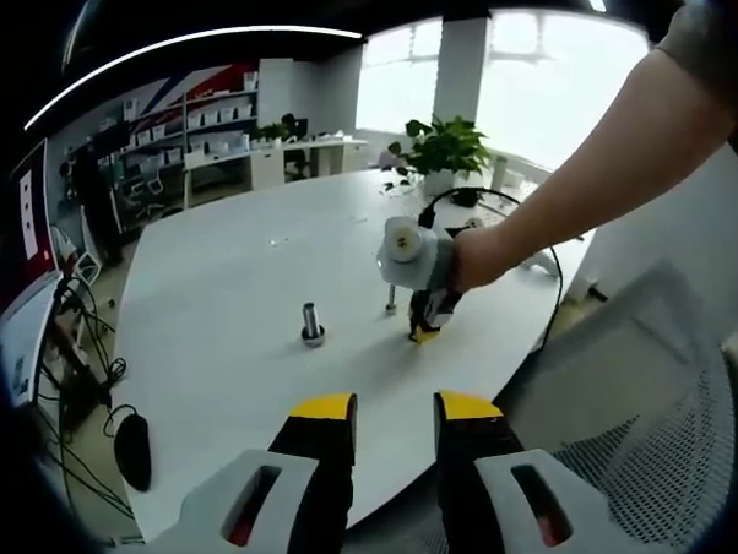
**Of the two, the point at (183, 364) and the point at (209, 193), which one is farther back?**
the point at (209, 193)

**The point at (515, 184) and the point at (309, 199): which one is nearer to the camera?**
the point at (309, 199)

**distance from the point at (479, 419) to the point at (183, 364)? No need to be exact. Don't use digits.**
forty-two centimetres

**I'm trying to tell which is farther from the camera, the point at (313, 357) or the point at (401, 121).**
the point at (401, 121)

**How far off is the point at (479, 419) from whoever took this picture? No need to be exact. Don't use digits.**
eight centimetres

**What's the 3D distance the point at (401, 121) to the point at (209, 193)? No need to be exact. Don't use digits.**
three hundred thirty centimetres

